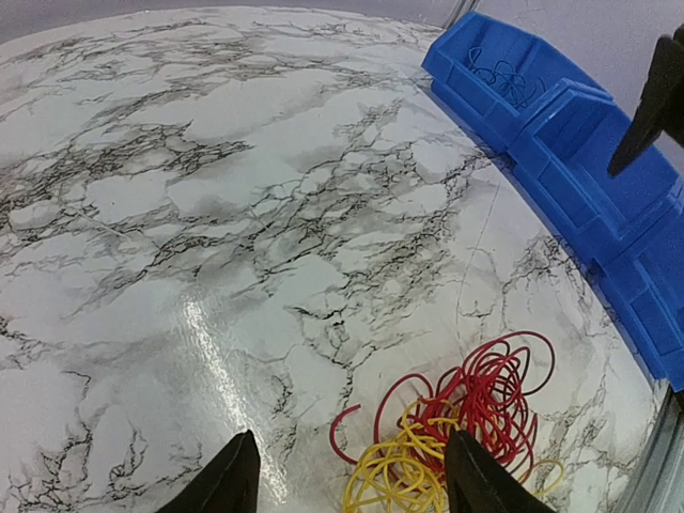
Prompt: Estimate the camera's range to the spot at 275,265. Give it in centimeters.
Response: 20.8 cm

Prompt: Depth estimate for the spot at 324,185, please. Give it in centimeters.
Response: 25.5 cm

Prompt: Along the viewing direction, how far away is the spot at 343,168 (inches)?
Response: 10.7 in

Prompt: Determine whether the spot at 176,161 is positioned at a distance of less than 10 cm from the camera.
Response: No

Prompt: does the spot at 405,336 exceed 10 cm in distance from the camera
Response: Yes

